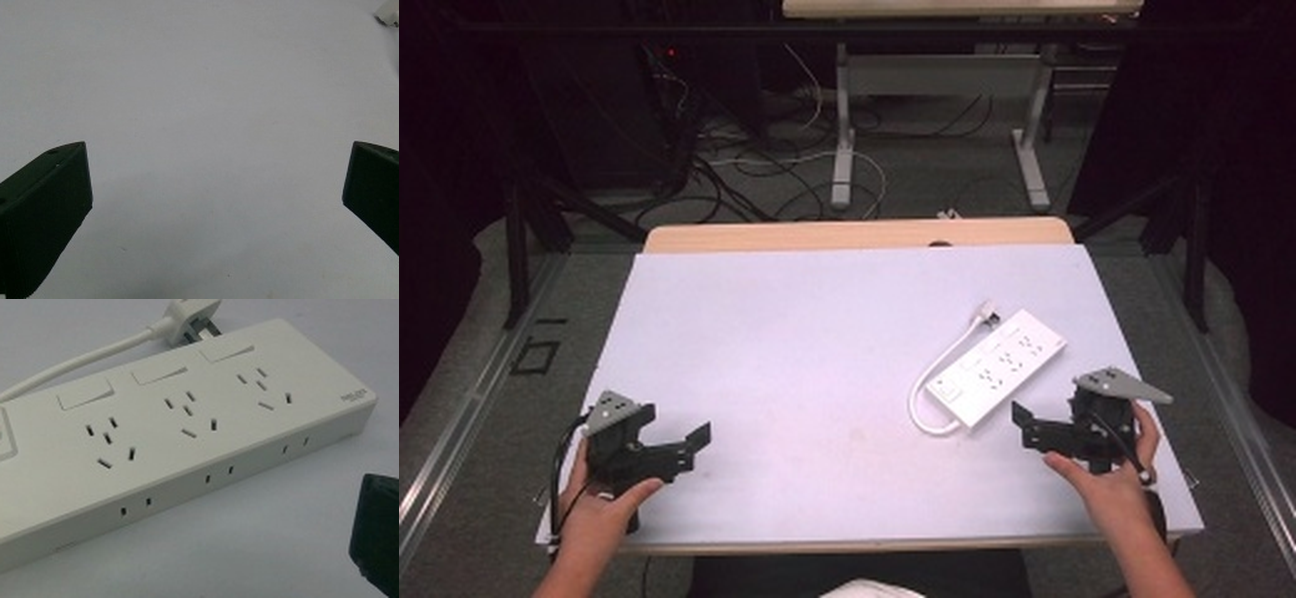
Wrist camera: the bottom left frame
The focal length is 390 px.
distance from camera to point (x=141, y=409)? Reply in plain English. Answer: Seen from the camera, point (x=141, y=409) lies at a depth of 20.2 centimeters.
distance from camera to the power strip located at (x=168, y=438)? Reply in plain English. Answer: Seen from the camera, the power strip located at (x=168, y=438) lies at a depth of 19.0 centimeters.
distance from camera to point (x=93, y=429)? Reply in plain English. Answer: Seen from the camera, point (x=93, y=429) lies at a depth of 19.0 centimeters.
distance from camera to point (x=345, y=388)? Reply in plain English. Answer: Seen from the camera, point (x=345, y=388) lies at a depth of 22.0 centimeters.
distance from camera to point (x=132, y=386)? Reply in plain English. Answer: Seen from the camera, point (x=132, y=386) lies at a depth of 21.3 centimeters.
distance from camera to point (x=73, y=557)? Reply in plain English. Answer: Seen from the camera, point (x=73, y=557) lies at a depth of 17.1 centimeters.
